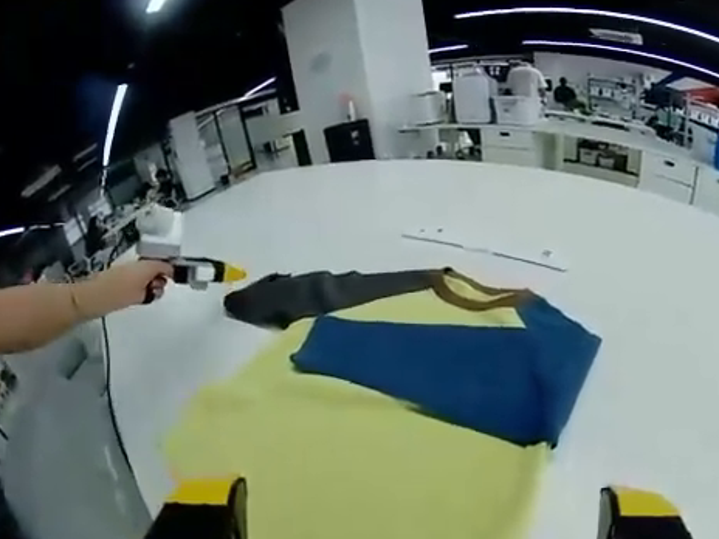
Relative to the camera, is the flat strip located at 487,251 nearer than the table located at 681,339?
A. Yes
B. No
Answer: B
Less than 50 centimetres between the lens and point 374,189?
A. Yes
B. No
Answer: B
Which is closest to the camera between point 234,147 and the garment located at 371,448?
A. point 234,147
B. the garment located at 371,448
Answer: B
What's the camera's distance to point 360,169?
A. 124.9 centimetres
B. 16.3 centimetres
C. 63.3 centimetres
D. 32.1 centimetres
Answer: A
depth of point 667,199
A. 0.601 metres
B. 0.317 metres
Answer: A
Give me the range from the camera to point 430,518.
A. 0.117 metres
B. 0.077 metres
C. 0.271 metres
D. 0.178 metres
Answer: D
